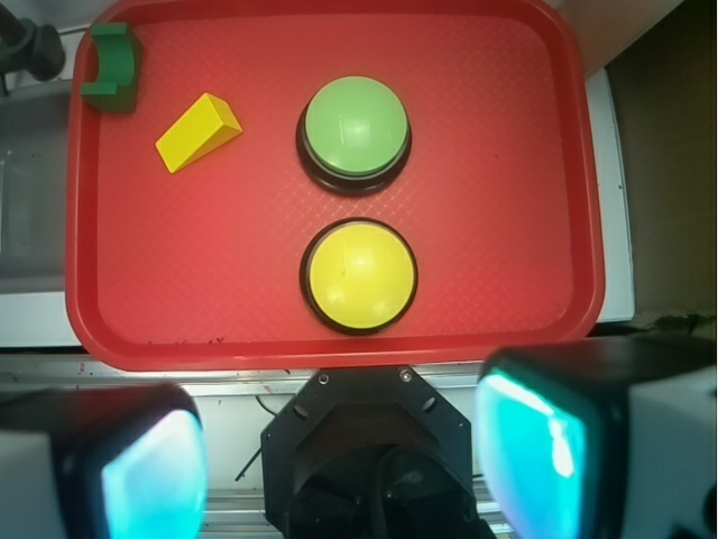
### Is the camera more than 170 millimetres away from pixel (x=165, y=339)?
Yes

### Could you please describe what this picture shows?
A camera looks down past two blurry, glowing gripper fingers at a red tray holding two round dome-topped buttons and two small blocks.

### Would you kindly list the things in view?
There is a red tray, a green button, a yellow button, a yellow wedge, a green notched block and parts of a gripper.

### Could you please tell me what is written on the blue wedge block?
The wedge is yellow, with no visible writing.

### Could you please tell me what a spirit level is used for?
Checking whether a surface is level.

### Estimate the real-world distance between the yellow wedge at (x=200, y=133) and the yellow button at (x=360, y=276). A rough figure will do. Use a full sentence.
The direct distance between the yellow wedge at (x=200, y=133) and the yellow button at (x=360, y=276) works out to 165 millimetres.

